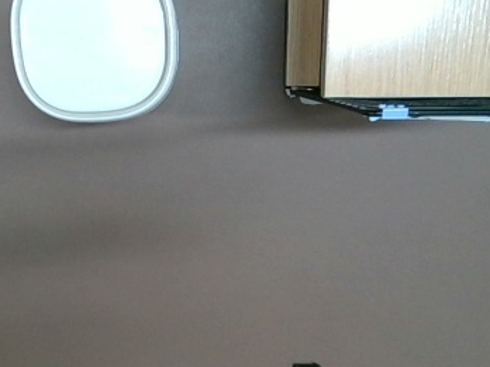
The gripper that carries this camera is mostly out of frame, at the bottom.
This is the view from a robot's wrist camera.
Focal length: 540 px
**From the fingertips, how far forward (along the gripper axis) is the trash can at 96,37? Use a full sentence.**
The forward distance from the fingertips along the gripper's pointing direction to the trash can at 96,37 is 291 millimeters.

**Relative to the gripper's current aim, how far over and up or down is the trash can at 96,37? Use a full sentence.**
Centering the claw on the trash can at 96,37 means moving it 51 millimeters left and 125 millimeters up.

